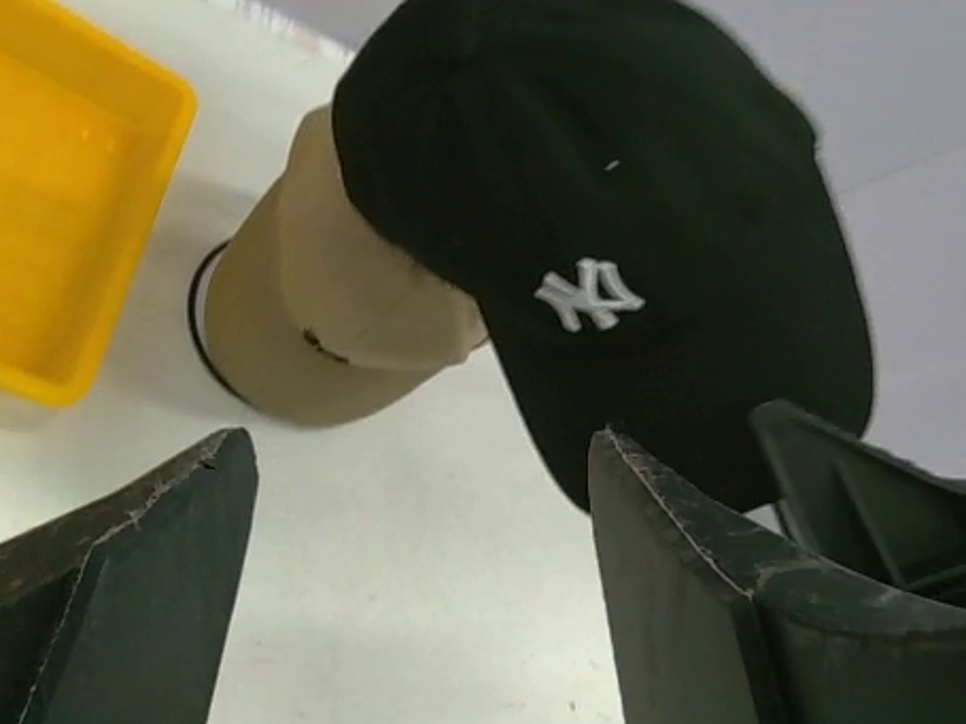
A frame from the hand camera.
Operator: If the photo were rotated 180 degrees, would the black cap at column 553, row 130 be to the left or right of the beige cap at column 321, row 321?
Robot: Left
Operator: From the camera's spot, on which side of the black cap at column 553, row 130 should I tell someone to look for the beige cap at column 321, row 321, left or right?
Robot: Left
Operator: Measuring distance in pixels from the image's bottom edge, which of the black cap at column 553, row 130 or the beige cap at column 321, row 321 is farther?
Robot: The black cap
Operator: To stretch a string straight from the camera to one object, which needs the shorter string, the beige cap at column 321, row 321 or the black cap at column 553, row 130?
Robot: The black cap
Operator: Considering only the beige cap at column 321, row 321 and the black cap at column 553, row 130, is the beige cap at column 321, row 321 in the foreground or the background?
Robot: The background
